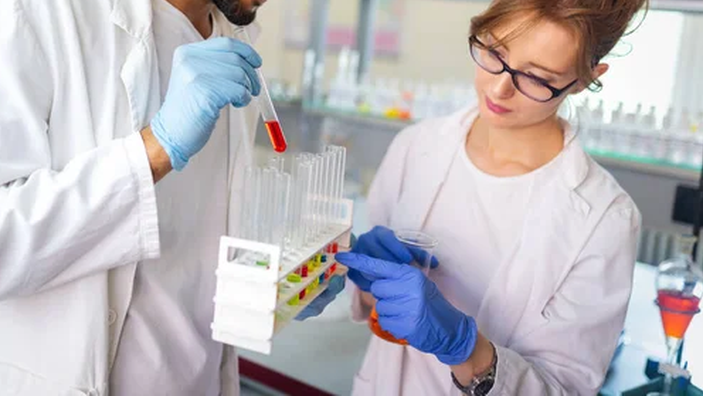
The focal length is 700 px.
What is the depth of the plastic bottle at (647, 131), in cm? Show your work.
Endpoints: (649, 106), (652, 157)
Physical size ≈ 18.3 cm
Size in the image = √((652 − 649)² + (157 − 106)²) = 51 px
Depth = focal length × physical size / size in the image = 700 × 18.3 / 51 = 251.2 cm
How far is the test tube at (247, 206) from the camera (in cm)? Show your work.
Endpoints: (249, 165), (245, 238)
Physical size ≈ 14.1 cm
Size in the image = √((249 − 245)² + (238 − 165)²) = 73 px
Depth = focal length × physical size / size in the image = 700 × 14.1 / 73 = 135.2 cm
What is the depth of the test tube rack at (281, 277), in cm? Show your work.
Endpoints: (350, 200), (214, 339)
Physical size ≈ 31.7 cm
Size in the image = √((350 − 214)² + (339 − 200)²) = 194 px
Depth = focal length × physical size / size in the image = 700 × 31.7 / 194 = 114.4 cm
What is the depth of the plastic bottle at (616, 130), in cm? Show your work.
Endpoints: (618, 102), (618, 151)
Physical size ≈ 18.0 cm
Size in the image = 151 − 102 = 49 px
Depth = focal length × physical size / size in the image = 700 × 18.0 / 49 = 257.1 cm
